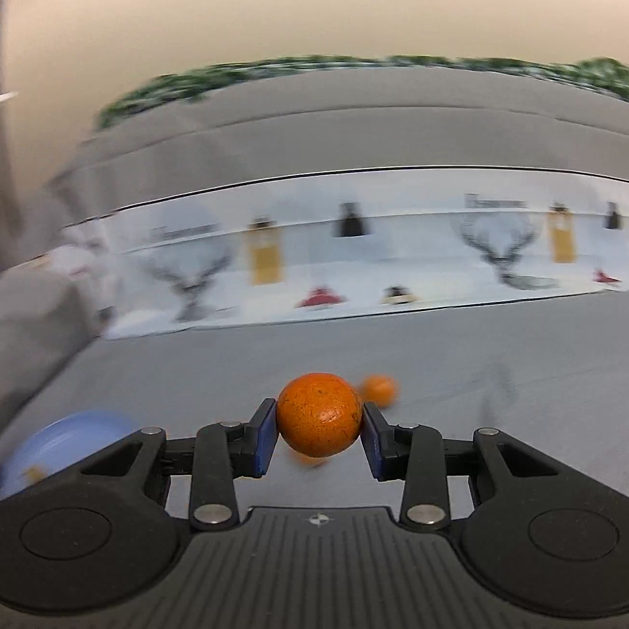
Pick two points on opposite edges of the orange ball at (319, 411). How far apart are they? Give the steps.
Actual span ≈ 3.2 cm
Endpoints: (319, 372), (319, 458)
Apparent span = 458 - 372 = 86 px
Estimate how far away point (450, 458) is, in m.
0.09
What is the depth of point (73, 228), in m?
0.63
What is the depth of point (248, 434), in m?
0.10
